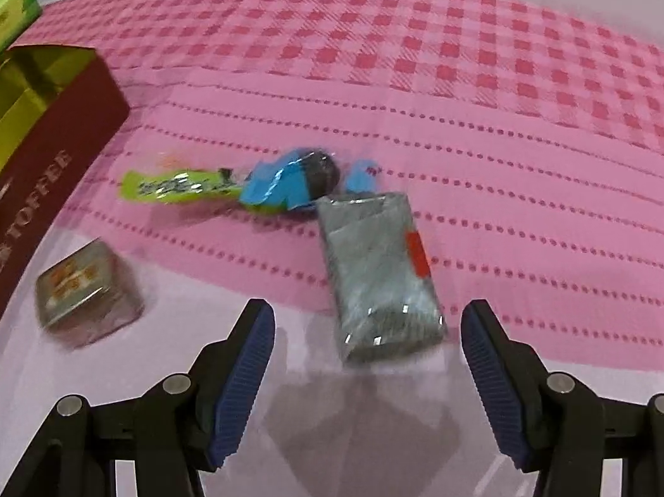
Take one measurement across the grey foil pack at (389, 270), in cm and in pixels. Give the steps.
Physical size ≈ 3.5 cm
Edges: (328, 281), (428, 264)
Size in the image = √((428 - 328)² + (281 - 264)²) = 101 px
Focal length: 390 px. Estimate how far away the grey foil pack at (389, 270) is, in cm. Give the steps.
Distance = focal length · physical size / size in the image = 390 · 3.5 / 101 = 13.5 cm
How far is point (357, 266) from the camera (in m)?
0.132
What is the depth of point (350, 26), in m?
0.252
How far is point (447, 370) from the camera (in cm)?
13.6
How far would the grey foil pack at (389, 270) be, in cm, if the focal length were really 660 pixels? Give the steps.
Distance = focal length · physical size / size in the image = 660 · 3.5 / 101 = 22.9 cm
